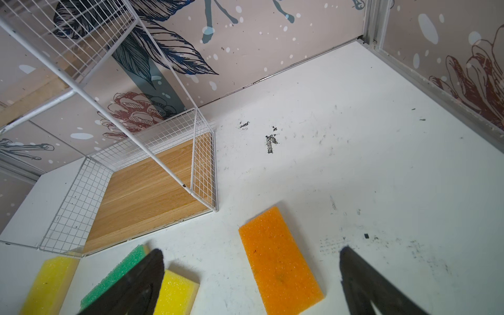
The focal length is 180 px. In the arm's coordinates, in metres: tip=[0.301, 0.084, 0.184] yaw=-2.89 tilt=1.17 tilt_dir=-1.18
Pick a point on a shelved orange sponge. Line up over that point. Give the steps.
Shelved orange sponge: at (289, 289)
Where the gripper would land: (290, 284)
Gap right in the picture ≈ -0.001 m
Gap up in the picture ≈ -0.005 m
Picture right, in the arm's axes = (cos(yaw), sin(yaw)) = (cos(-2.89), sin(-2.89)) = (-0.969, -0.249)
Picture up, in the arm's axes = (-sin(yaw), cos(yaw)) = (0.249, -0.969)
Move = gap right * picture right + gap up * picture up = -0.001 * (-0.969, -0.249) + (-0.005) * (0.249, -0.969) = (0.000, 0.005) m
Target = tip + move = (0.301, 0.084) + (0.000, 0.005) = (0.301, 0.089) m
Length of the move = sqrt(0.000^2 + 0.005^2) = 0.005 m
Lined up already (within 0.02 m)? 0.005 < 0.02, so yes
